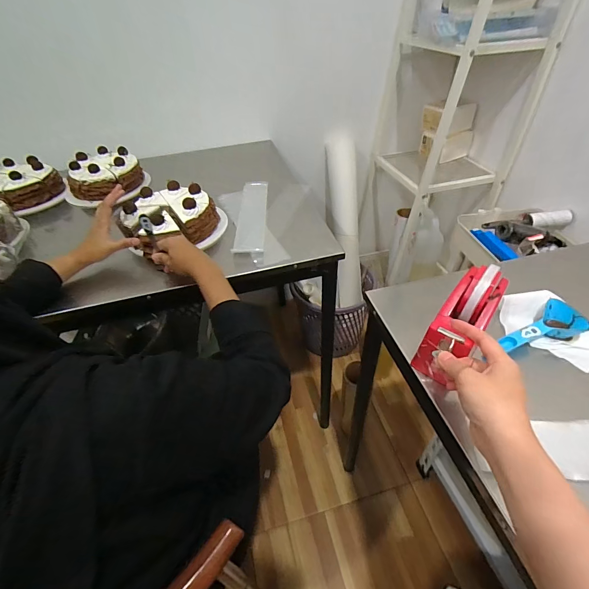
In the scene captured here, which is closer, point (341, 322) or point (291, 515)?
point (291, 515)

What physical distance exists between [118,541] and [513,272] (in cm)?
67.7

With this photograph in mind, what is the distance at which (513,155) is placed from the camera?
97.1 cm

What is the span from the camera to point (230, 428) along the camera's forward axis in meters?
0.368

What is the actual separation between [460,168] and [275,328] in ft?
3.117

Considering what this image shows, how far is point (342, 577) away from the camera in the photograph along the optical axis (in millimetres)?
855

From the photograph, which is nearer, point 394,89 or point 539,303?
point 539,303

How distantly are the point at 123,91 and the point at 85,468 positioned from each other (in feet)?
3.991

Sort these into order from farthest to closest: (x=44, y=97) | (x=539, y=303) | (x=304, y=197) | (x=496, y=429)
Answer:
1. (x=44, y=97)
2. (x=304, y=197)
3. (x=539, y=303)
4. (x=496, y=429)

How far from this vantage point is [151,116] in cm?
115.4

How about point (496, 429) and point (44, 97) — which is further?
point (44, 97)

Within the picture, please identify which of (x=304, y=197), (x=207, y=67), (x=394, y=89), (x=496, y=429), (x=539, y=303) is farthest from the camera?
(x=207, y=67)

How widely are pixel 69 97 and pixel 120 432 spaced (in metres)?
1.133

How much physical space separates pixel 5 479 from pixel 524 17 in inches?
50.18

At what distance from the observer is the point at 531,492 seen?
0.831 ft

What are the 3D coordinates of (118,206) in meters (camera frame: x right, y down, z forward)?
(-0.358, -0.178, 0.673)

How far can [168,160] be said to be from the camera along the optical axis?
92.7cm

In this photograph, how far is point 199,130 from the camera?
1292 millimetres

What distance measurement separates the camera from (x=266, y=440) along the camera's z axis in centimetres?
112.2

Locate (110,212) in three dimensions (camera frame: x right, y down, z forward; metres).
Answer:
(-0.335, -0.149, 0.604)

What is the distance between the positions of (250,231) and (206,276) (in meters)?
0.198

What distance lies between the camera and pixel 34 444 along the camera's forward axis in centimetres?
21.2

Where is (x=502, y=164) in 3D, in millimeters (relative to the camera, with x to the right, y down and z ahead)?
(635, -397, 1009)
